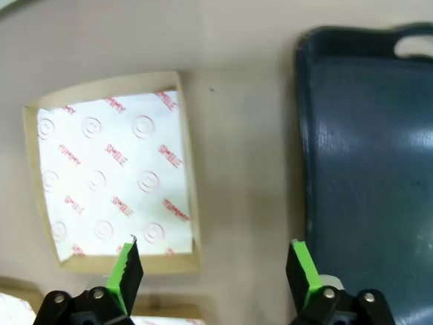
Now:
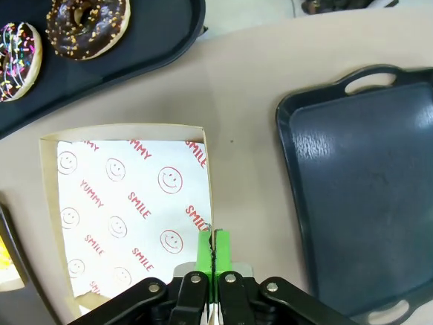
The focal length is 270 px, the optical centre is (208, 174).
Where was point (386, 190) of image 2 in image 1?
[423, 208]
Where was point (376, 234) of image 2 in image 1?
[396, 268]
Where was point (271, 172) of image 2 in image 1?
[267, 151]
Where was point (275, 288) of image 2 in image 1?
on the gripper
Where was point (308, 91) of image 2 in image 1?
[348, 30]
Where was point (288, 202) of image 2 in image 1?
[286, 206]
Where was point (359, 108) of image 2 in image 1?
[409, 81]
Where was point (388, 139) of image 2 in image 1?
out of view
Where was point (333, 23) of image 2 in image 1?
out of view
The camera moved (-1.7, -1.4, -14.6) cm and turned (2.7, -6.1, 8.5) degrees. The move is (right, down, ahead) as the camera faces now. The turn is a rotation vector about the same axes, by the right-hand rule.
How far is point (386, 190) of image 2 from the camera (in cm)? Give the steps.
Same point in image 1: (423, 208)
Lens distortion: too large to triangulate
Depth ~ 32.6 cm
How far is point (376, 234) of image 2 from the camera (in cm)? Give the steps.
Same point in image 1: (396, 268)
Lens distortion: too large to triangulate
Depth ~ 33.9 cm
